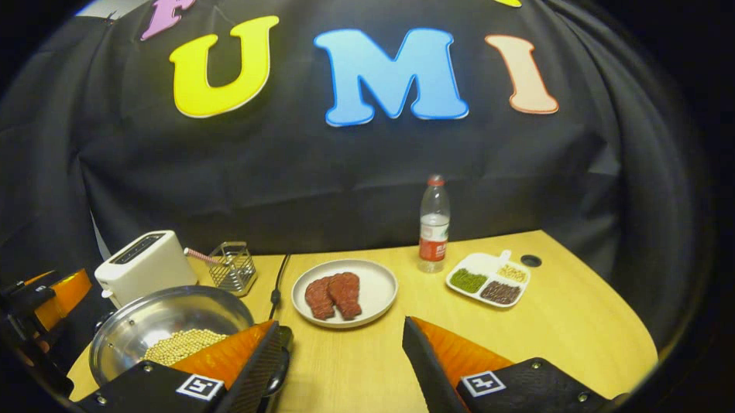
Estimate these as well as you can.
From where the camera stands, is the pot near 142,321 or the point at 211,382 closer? The point at 211,382.
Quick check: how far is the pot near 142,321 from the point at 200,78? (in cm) ~61.6 cm.
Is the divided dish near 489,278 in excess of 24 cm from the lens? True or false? True.
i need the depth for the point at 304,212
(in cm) ~58.3 cm.
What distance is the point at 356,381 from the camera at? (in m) ~0.259 m.
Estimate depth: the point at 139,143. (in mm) ~453 mm.
